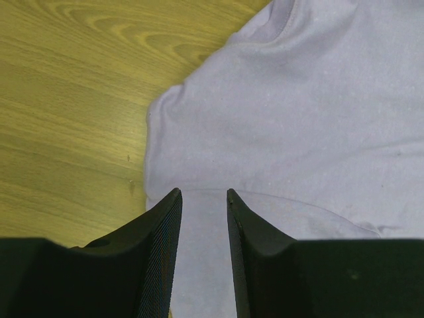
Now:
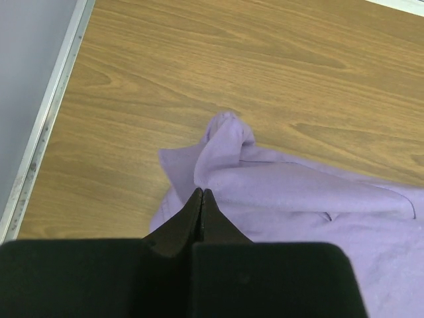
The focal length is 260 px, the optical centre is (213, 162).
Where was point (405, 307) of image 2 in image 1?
[389, 92]
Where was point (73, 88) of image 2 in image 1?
out of view
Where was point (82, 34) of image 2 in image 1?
out of view
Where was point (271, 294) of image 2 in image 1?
on the gripper
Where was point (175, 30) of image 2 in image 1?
out of view
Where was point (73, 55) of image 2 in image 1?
out of view
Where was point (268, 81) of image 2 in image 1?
out of view
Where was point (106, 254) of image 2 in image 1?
on the gripper
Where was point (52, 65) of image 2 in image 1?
out of view
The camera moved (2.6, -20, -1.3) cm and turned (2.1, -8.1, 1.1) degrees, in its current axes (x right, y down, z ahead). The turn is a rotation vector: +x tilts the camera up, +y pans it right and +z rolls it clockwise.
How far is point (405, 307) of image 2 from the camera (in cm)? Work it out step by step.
In image 1: (389, 92)
Lens distortion: small
With the camera's turn undone = (389, 92) rotated by (-2.1, 8.1, -1.1) degrees = (445, 91)
Parallax in y = 91 - 307 = -216 px
Pixels from centre = 91 - 162 = -71 px
Depth = (focal length · move down - pixels from centre · move ahead) / parallax = (260 · (-20) - (-71) · (-1.3)) / (-216) = (-5200 - 92.3) / (-216) = -5292.3 / (-216) = 24.5 cm
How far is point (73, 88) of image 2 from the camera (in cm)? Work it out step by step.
In image 1: out of view, so can't triangulate
Estimated depth ≈ 26.1 cm
